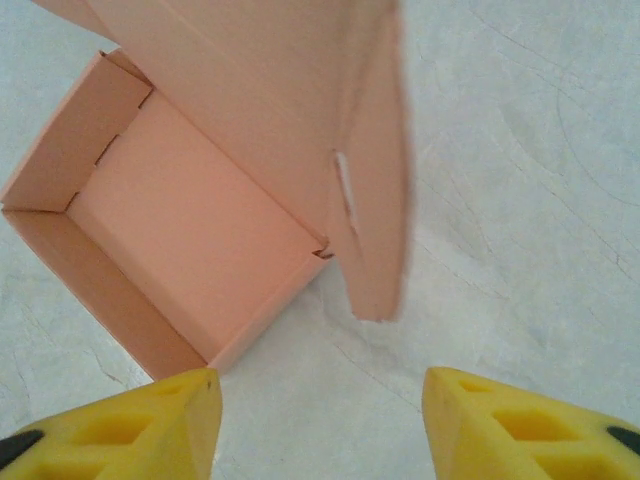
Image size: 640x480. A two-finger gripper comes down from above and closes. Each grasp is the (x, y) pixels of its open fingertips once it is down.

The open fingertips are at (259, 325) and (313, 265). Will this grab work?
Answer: No

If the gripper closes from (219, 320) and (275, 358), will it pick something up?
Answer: Yes

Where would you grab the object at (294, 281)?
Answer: [[263, 281], [301, 318]]

